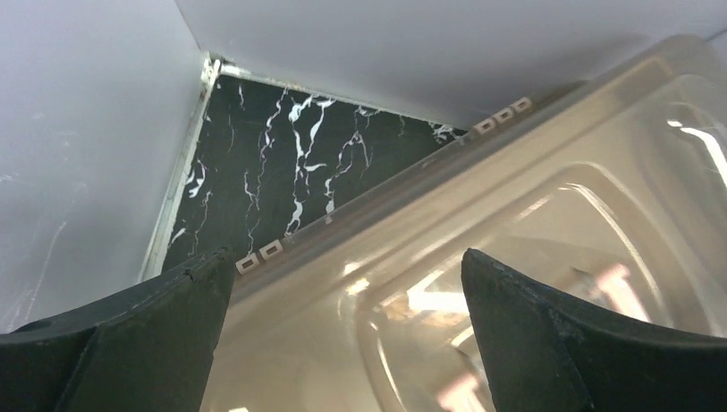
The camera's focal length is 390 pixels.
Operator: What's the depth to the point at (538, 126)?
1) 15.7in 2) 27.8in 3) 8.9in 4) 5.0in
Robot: 3
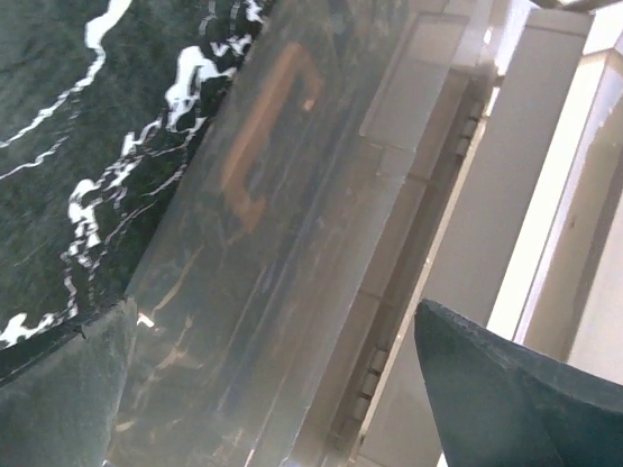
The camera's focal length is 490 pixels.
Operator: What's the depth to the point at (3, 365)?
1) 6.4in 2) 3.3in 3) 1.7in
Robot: 2
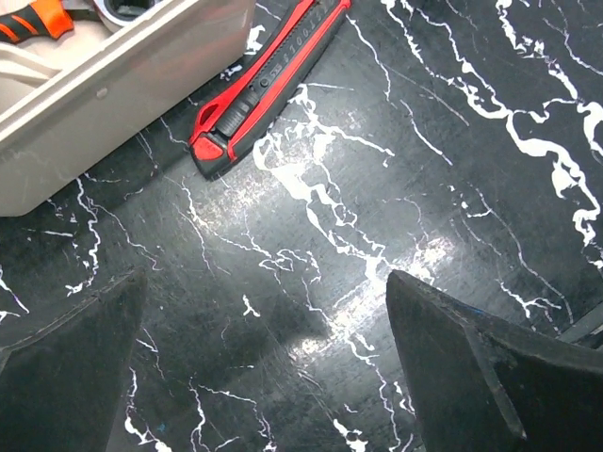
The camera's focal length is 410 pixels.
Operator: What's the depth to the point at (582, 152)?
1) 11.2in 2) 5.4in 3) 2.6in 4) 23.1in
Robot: 1
